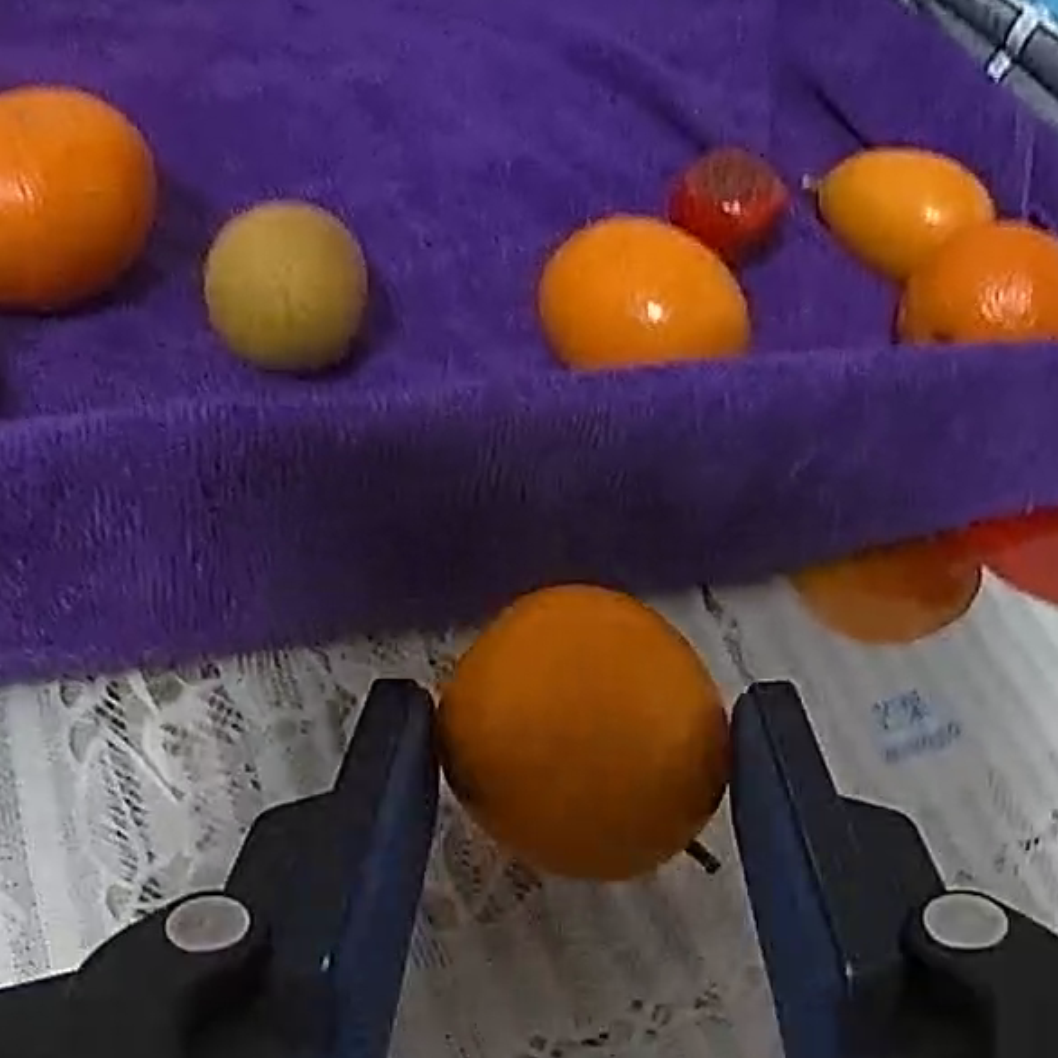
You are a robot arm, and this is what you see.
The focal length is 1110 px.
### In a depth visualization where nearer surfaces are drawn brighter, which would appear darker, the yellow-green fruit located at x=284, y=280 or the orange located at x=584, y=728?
the yellow-green fruit

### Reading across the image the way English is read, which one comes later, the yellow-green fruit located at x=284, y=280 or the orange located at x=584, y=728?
the orange

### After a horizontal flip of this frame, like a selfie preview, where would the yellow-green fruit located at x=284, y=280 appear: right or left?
right

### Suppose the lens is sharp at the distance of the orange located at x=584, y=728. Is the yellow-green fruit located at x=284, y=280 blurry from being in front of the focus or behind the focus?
behind the focus

